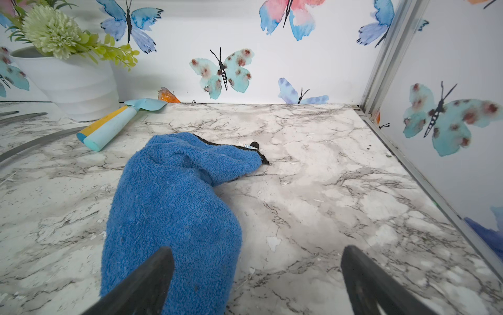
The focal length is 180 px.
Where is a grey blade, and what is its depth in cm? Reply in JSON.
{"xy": [49, 138], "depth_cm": 31.4}
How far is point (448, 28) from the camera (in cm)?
28.8
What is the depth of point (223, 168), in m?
0.204
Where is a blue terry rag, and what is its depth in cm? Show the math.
Pixel: (168, 209)
Opposite edges: (111, 207), (241, 239)
Span in the image = sqrt((241 - 111)^2 + (239 - 207)^2) = 134 px
Physical span: about 12.6 cm
Depth = focal length * physical span / span in the image = 180 * 12.6 / 134 = 16.9 cm
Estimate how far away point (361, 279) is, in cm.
7.5
